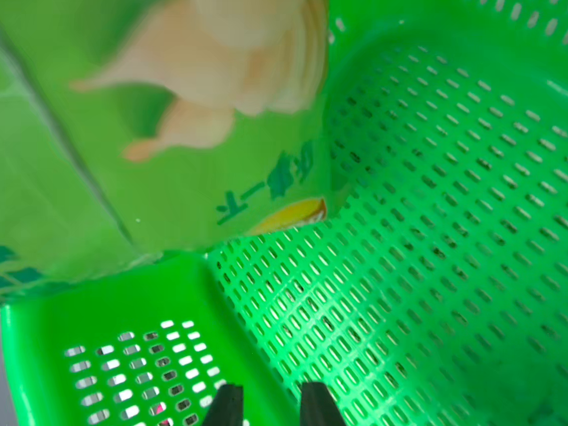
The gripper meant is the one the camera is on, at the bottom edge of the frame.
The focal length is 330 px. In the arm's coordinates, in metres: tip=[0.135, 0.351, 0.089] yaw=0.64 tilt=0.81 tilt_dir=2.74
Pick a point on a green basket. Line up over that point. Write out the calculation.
Green basket: pixel (507, 309)
Spot straight below the gripper: (340, 359)
Error right in the picture ≈ 0.069 m
Error up in the picture ≈ 0.024 m
Picture right, in the arm's axes = (cos(yaw), sin(yaw)) = (cos(0.64), sin(0.64)) = (0.802, 0.597)
Picture up, in the arm's axes = (-sin(yaw), cos(yaw)) = (-0.597, 0.802)
Move = error right × picture right + error up × picture up = 0.069 × (0.802, 0.597) + 0.024 × (-0.597, 0.802) = (0.041, 0.060) m
Target = tip + move = (0.135, 0.351) + (0.041, 0.060) = (0.176, 0.411) m
Distance to move = √(0.041² + 0.060²) = 0.073 m
Lined up already (within 0.02 m)? 0.073 ≥ 0.02, so no
